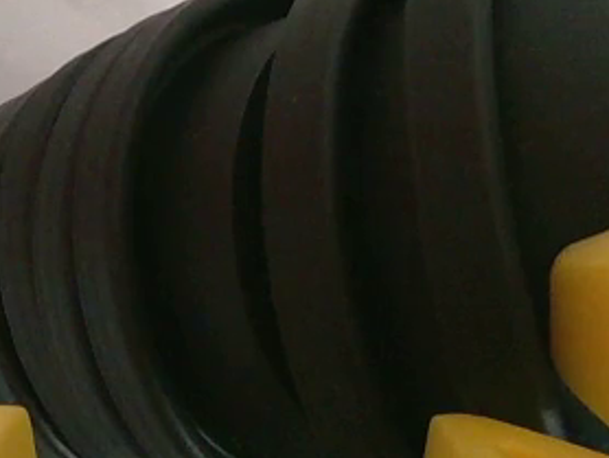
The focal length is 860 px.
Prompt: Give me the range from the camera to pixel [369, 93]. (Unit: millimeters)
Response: About 103 mm.

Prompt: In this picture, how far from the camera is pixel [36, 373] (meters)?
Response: About 0.122 m.

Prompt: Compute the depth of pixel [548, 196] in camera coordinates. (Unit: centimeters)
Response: About 9.1 cm.

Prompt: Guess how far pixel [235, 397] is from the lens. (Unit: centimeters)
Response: About 10.7 cm.

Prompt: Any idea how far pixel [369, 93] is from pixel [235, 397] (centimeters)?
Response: About 4.1 cm.

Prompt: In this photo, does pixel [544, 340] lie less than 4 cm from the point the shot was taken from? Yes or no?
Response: No.

